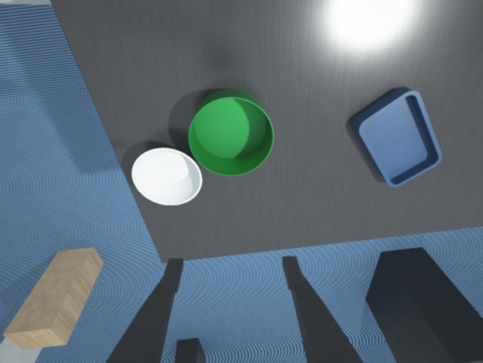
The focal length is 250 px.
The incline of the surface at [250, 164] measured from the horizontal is 88 deg.
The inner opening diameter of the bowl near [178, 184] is 10.1 cm.
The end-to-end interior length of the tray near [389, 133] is 14.8 cm.
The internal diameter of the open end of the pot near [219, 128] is 11.4 cm.
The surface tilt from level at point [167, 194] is 57 deg.
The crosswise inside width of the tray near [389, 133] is 8.2 cm.
